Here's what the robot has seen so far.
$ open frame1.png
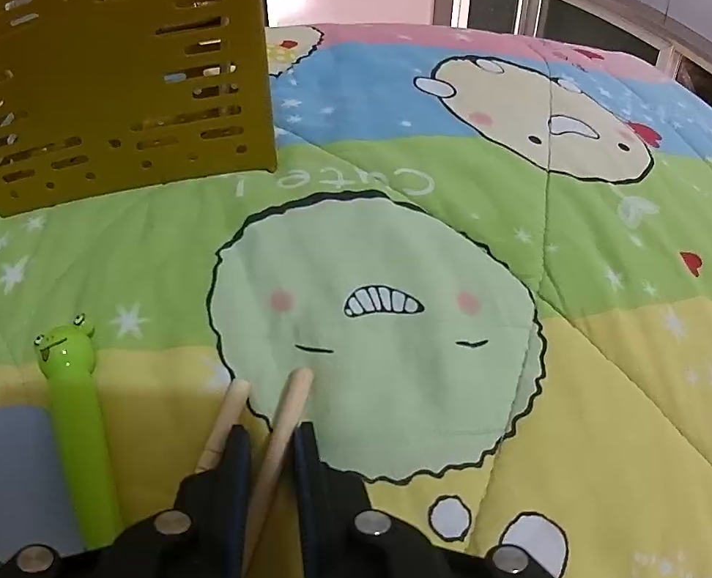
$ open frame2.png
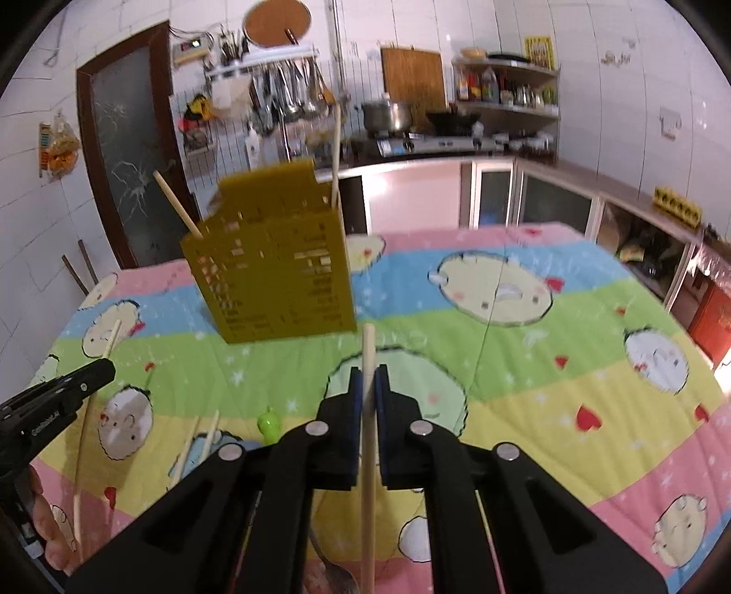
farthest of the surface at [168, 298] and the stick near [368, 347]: The surface at [168, 298].
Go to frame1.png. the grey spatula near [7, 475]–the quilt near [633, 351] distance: 21.3 centimeters.
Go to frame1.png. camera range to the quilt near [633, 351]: 14.5 centimeters.
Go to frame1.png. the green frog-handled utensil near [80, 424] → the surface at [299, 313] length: 7.6 centimeters.
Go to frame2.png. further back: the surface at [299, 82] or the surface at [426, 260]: The surface at [299, 82].
